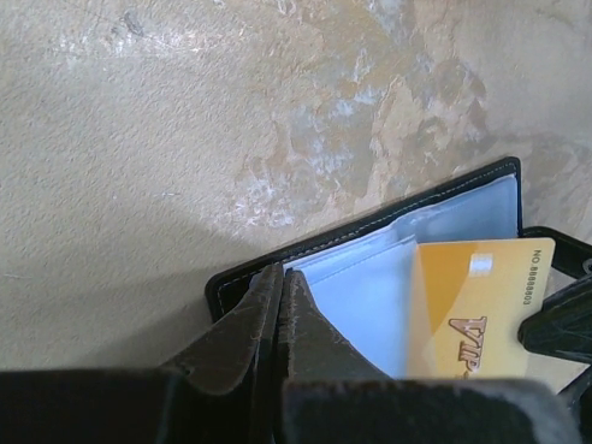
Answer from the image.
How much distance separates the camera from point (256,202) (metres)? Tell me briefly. Depth: 0.148 metres.
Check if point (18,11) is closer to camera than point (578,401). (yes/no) yes
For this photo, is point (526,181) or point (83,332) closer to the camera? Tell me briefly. Point (83,332) is closer to the camera.
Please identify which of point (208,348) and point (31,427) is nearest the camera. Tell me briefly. That's point (31,427).
